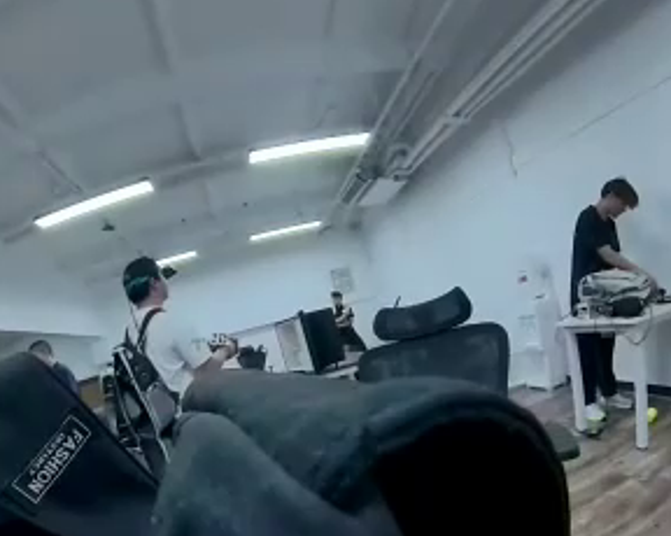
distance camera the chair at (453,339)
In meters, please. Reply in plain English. The chair at (453,339) lies at roughly 1.21 metres from the camera.
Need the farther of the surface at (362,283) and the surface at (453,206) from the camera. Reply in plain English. Of the surface at (362,283) and the surface at (453,206), the camera is farther from the surface at (362,283).
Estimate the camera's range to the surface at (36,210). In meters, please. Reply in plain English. The camera is separated from the surface at (36,210) by 3.74 metres.
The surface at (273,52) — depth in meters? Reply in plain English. The depth of the surface at (273,52) is 3.33 metres.
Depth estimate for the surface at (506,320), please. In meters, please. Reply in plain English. From the viewpoint of this photo, the surface at (506,320) is 3.88 metres away.
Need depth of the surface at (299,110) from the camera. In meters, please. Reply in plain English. The surface at (299,110) has a depth from the camera of 4.31 metres.
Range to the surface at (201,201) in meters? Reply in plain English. The camera sees the surface at (201,201) at a depth of 5.34 metres.
